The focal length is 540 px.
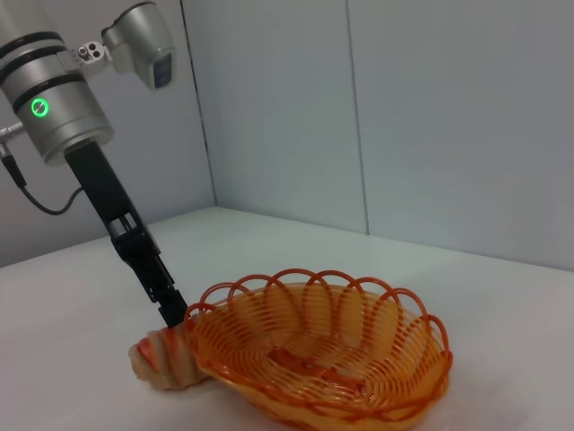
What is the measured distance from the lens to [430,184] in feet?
1.993

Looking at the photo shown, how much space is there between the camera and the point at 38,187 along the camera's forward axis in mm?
844

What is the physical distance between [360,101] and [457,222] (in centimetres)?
18.4

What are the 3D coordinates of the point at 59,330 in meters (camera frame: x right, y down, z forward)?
(-0.234, 0.115, 0.551)

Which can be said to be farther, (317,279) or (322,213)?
(322,213)

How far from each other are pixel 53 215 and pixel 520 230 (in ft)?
2.254

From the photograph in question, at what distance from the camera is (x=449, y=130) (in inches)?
22.29

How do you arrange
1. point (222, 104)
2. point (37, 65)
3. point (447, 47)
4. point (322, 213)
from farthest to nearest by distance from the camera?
point (222, 104), point (322, 213), point (447, 47), point (37, 65)

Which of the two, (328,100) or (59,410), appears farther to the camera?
(328,100)

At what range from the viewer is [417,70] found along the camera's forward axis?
57.4 cm

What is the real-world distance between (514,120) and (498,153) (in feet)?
0.122

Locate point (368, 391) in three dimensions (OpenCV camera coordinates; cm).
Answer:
(4.8, 11.1, 34.6)

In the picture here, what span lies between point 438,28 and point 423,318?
1.039 ft

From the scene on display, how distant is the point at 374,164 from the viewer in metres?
0.666

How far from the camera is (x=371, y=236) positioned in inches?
27.67

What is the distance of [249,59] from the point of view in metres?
0.806

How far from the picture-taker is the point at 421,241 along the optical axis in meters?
0.645

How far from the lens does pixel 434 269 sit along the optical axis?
1.850 ft

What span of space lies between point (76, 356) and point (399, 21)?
0.456 metres

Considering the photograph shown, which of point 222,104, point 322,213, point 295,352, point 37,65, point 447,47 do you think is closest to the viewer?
point 37,65

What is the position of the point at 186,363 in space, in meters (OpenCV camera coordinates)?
(-0.076, 0.104, 0.388)

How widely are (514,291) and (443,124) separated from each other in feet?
0.611

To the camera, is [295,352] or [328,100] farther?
[328,100]
